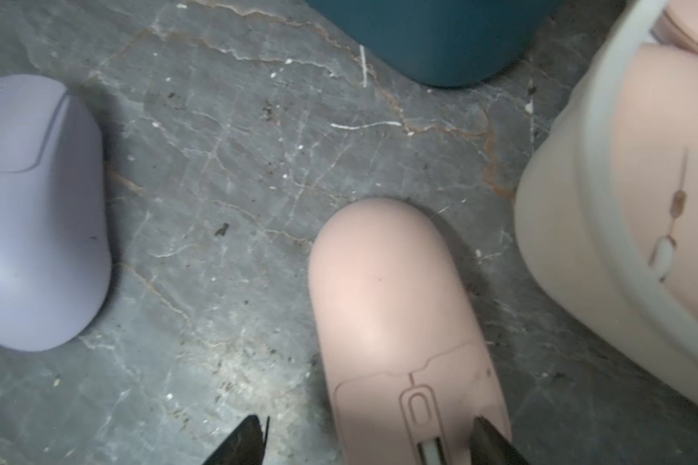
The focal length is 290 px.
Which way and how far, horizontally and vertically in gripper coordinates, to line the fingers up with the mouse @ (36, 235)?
Left by 12.8 cm; up by 4.6 cm
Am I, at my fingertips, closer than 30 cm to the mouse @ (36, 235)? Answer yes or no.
Yes
